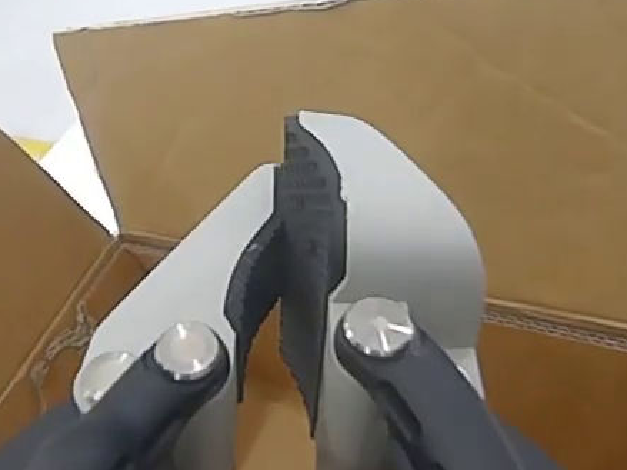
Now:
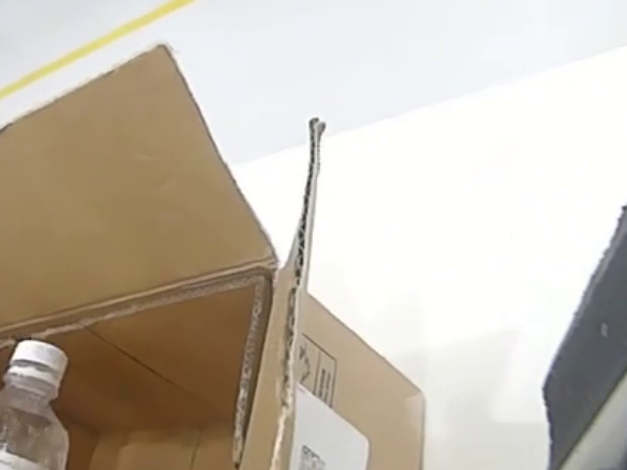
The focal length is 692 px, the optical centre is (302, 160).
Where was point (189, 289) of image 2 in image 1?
[545, 326]
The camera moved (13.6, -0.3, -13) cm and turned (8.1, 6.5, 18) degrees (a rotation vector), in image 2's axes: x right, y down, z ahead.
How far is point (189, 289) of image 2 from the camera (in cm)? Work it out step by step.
In image 1: (545, 326)
Lens distortion: small
With the camera's turn undone = (545, 326) rotated by (-8.1, -6.5, -18) degrees = (522, 351)
Disparity in x = 522 - 189 = 333 px
Pixels from centre = 522 - 302 = 220 px
Depth = (focal length · move right - pixels from centre · move ahead) / disparity = (692 · 13.6 - 220 · (-13)) / 333 = (9411.2 - (-2860)) / 333 = 12271.2 / 333 = 36.9 cm
